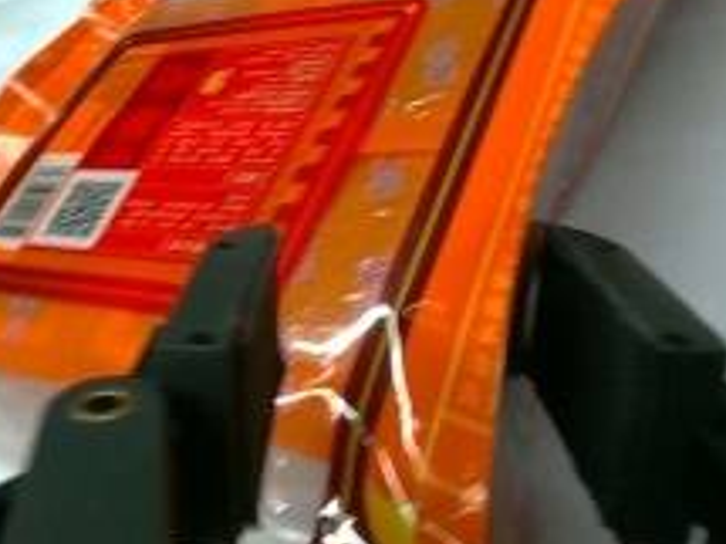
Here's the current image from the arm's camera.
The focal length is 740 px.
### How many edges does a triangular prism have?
Nine edges

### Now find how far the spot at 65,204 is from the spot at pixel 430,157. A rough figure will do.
10 centimeters

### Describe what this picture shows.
A shiny orange and red package with printed text and codes sits between the black fingers of a gripper, over a pale grey surface.

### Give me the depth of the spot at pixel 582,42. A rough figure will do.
15 centimeters

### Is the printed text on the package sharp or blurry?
Blurry and hard to read

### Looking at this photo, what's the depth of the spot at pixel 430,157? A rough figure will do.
15 centimeters

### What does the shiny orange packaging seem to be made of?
Thin, glossy plastic film

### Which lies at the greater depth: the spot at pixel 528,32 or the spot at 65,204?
the spot at 65,204

